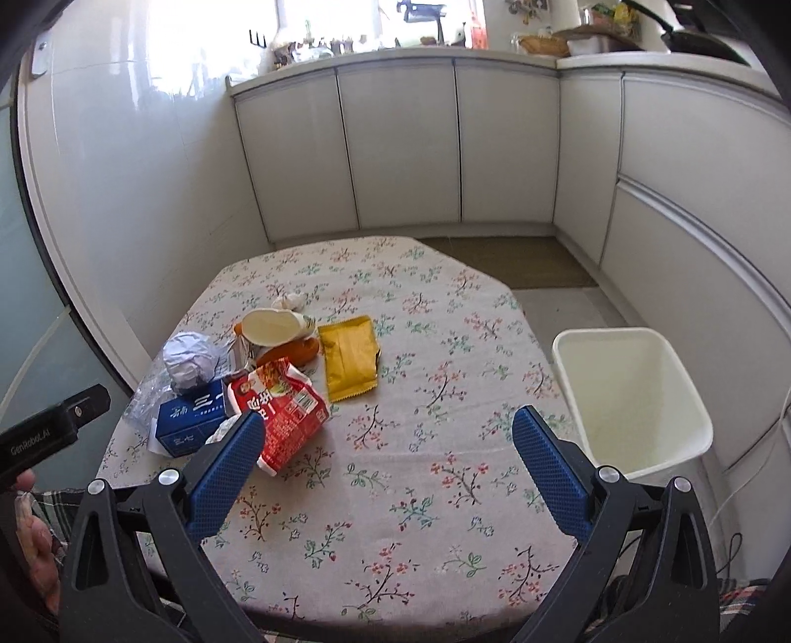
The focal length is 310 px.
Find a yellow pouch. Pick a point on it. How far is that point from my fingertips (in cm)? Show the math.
Where the fingertips would meet: pixel (392, 411), depth ≈ 12.9 cm
Yellow pouch: pixel (350, 344), depth ≈ 38.2 cm
Forward = object depth - fingertip depth = 38.2 - 12.9 = 25.3 cm
Right of the fingertips ≈ -5.1 cm
Down from the fingertips ≈ -1.4 cm
Distance = √(forward² + right² + down²) = √(25.3² + (-5.1)² + (-1.4)²) = 25.8 cm
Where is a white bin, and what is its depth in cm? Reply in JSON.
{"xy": [636, 405], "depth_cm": 38.7}
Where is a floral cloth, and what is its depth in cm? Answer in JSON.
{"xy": [410, 521], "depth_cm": 22.6}
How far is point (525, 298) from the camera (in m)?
0.863
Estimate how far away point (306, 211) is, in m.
1.114
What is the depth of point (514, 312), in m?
0.419
